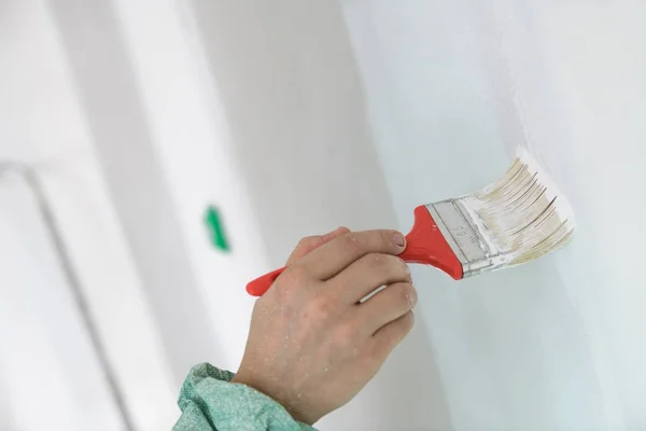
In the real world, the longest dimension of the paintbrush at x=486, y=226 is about 0.238 meters.
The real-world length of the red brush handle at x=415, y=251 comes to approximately 0.145 meters.
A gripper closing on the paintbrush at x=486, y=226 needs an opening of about 0.056 meters.
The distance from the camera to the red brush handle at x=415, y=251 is 0.690 meters.
